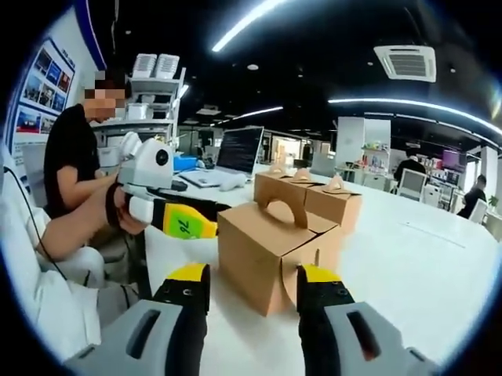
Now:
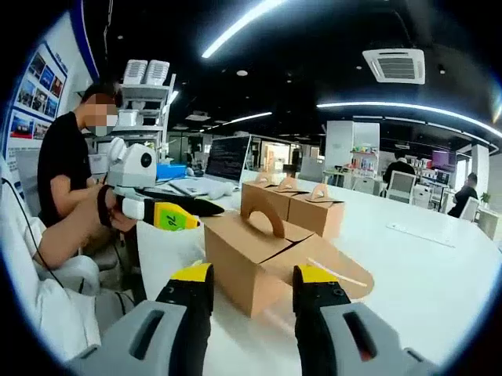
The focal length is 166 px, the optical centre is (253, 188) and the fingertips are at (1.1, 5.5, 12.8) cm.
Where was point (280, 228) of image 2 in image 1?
[303, 218]
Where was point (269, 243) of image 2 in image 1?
[291, 234]
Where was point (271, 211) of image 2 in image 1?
[292, 200]
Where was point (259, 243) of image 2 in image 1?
[280, 234]
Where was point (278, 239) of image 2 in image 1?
[301, 230]
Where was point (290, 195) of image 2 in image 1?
[306, 186]
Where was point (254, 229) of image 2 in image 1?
[273, 219]
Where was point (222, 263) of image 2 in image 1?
[235, 257]
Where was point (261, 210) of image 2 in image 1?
[281, 199]
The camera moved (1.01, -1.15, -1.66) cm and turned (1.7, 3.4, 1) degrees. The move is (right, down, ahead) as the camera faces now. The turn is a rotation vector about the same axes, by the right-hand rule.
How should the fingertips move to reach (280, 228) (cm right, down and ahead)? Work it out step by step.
Same point in image 1: (303, 218)
Lens distortion: too large to triangulate
Estimated depth ~ 16.3 cm
Right of the camera = (x - centre x) * depth / focal length = (280 - 253) * 16.3 / 166 = 2.7 cm
Down from the camera = (y - centre y) * depth / focal length = (228 - 188) * 16.3 / 166 = 3.9 cm
From the fingertips = (right, down, depth) - fingertips = (2.7, 3.9, 16.3) - (1.1, 5.5, 12.8) = (1.6, -1.6, 3.5) cm
Is that point where the fingertips would close? no
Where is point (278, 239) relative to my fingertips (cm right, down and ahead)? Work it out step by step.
Same point in image 1: (301, 230)
Lens distortion: small
With the camera's turn undone = (301, 230) rotated by (-1.7, -3.4, -1) degrees = (292, 234)
Parallax in x = 292 - 278 = 14 px
Pixels from centre = 292 - 253 = 39 px
Depth = (focal length * move right - pixels from centre * move ahead) / parallax = (166 * 1.01 - 39 * (-1.66)) / 14 = (167.66 - (-64.74)) / 14 = 232.4 / 14 = 16.6 cm
Right of the camera ~ 2.6 cm
Down from the camera ~ 5.3 cm
From the fingertips = (right, down, depth) - fingertips = (2.6, 5.3, 16.6) - (1.1, 5.5, 12.8) = (1.5, -0.2, 3.8) cm
Is that point where the fingertips would close? no
